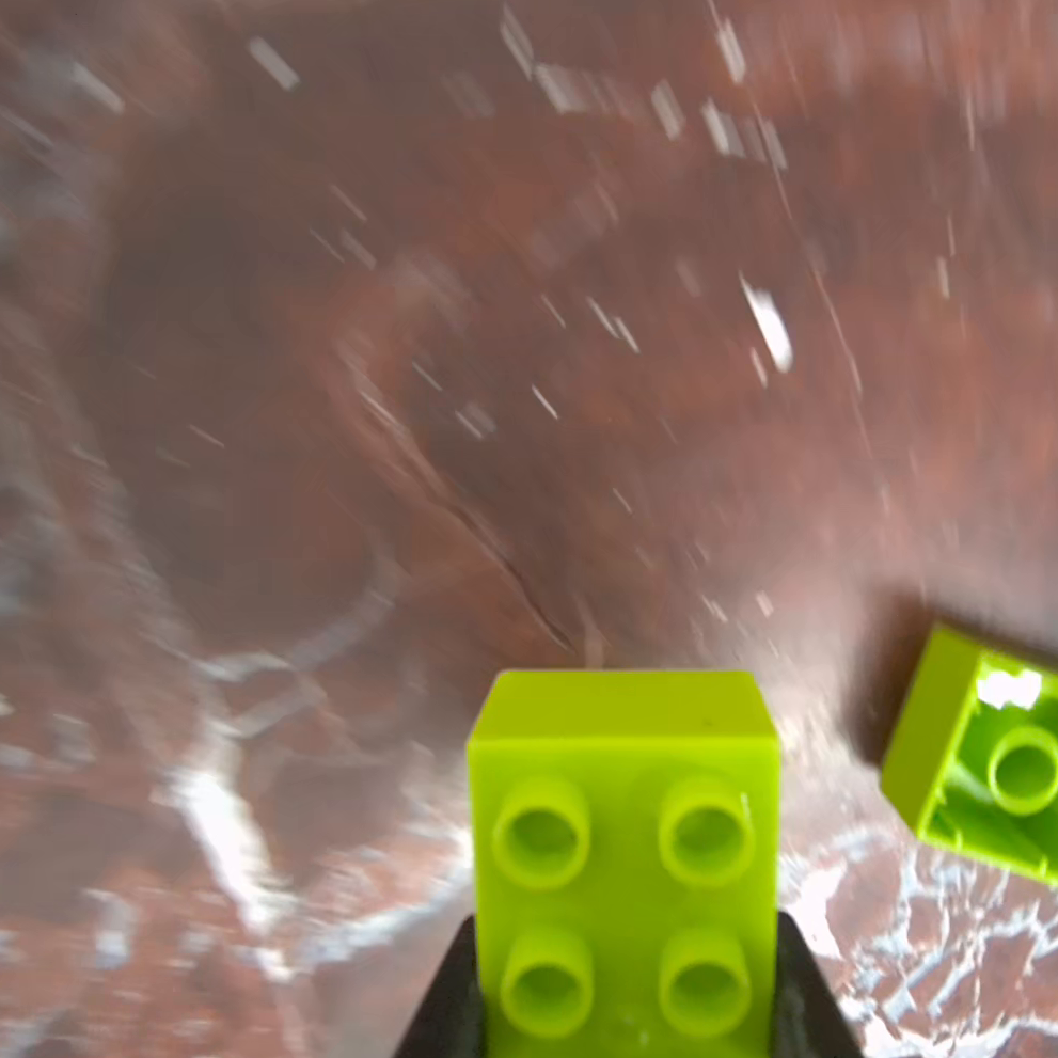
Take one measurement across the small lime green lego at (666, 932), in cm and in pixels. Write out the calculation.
Physical size ≈ 3.0 cm
Edge pixels: (477, 932), (774, 932)
Apparent size = 774 - 477 = 297 px
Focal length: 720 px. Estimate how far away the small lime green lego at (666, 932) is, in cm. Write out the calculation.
Depth = focal length × physical size / apparent size = 720 × 3.0 / 297 = 7.3 cm
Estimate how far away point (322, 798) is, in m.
0.144
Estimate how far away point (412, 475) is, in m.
0.136
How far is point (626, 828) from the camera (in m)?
0.070
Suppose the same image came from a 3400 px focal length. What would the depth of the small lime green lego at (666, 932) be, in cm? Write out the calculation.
Depth = focal length × physical size / apparent size = 3400 × 3.0 / 297 = 34.3 cm
